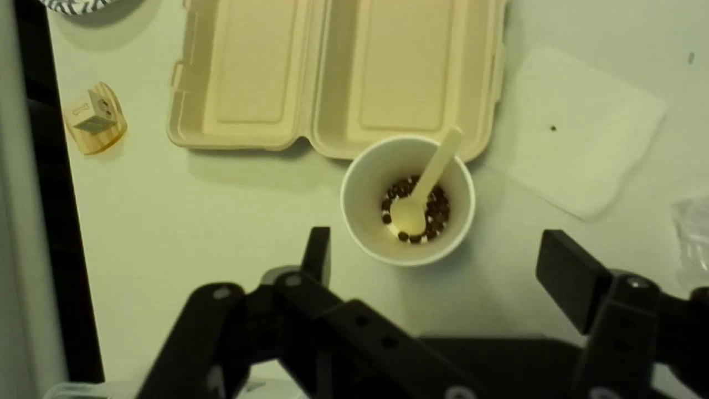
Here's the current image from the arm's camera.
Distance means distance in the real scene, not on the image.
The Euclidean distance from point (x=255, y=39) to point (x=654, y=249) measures 417 millimetres.
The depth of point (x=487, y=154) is 369 millimetres.
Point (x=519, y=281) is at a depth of 353 millimetres.
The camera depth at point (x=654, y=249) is 334 millimetres.
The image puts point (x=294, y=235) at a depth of 401 millimetres.
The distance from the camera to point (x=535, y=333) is 347 millimetres.
